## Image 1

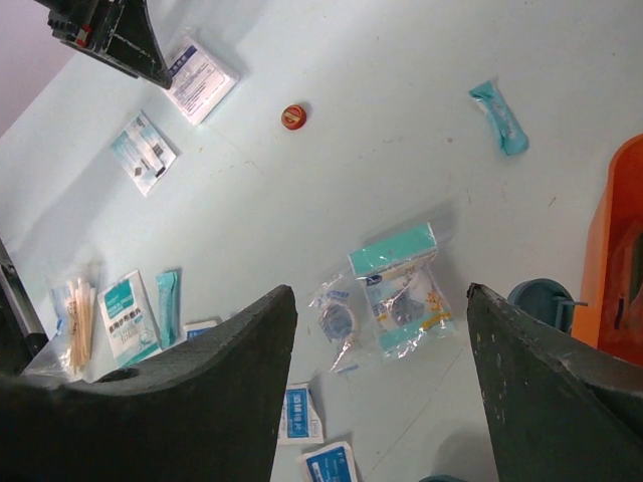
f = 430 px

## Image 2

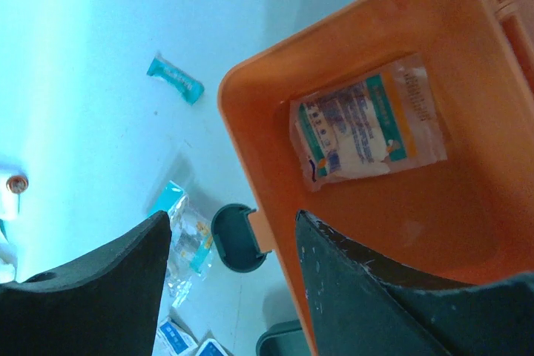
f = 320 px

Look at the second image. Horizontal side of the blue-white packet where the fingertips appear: right
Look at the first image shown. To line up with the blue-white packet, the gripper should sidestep right.
